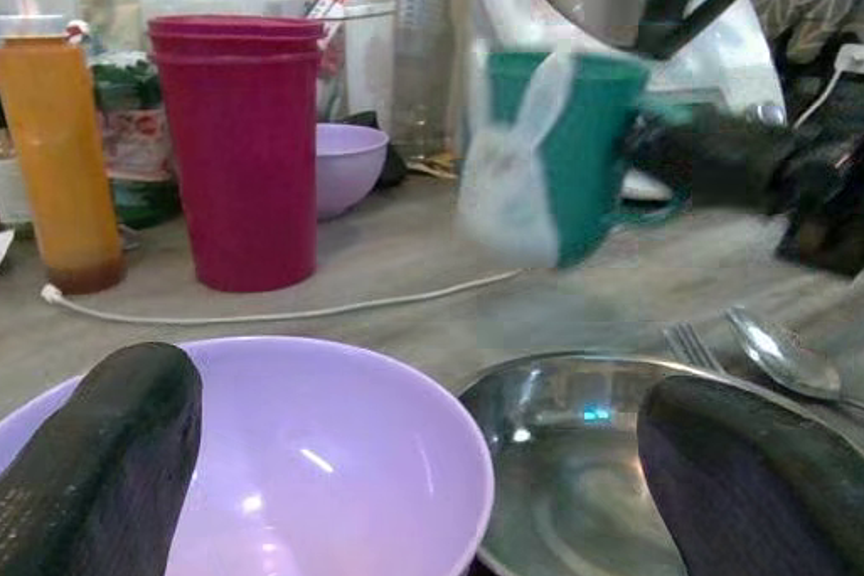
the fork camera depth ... 38.7 cm.
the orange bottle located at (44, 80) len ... 16.7 cm.
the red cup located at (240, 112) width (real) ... 8.6 cm.
